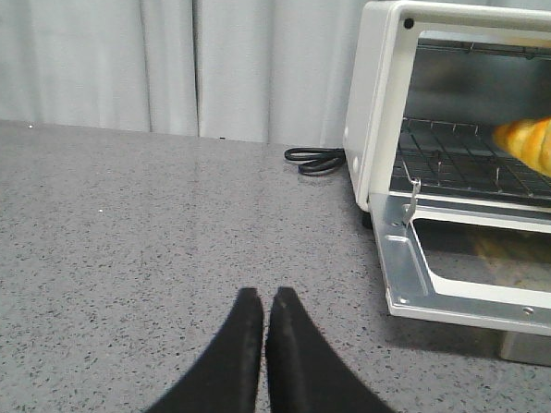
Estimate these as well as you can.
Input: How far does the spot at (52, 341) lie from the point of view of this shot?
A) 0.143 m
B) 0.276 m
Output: B) 0.276 m
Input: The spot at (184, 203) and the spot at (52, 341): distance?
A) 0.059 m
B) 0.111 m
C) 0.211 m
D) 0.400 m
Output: C) 0.211 m
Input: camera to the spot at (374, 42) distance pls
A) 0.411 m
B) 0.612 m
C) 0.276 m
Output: A) 0.411 m
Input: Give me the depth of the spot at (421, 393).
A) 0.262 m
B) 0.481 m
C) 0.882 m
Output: A) 0.262 m
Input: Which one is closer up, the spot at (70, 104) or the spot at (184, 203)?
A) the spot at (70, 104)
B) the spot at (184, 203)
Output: B) the spot at (184, 203)
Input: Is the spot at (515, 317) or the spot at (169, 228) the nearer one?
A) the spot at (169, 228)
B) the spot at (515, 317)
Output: B) the spot at (515, 317)
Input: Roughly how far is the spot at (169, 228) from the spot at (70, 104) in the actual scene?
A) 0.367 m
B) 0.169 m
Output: A) 0.367 m
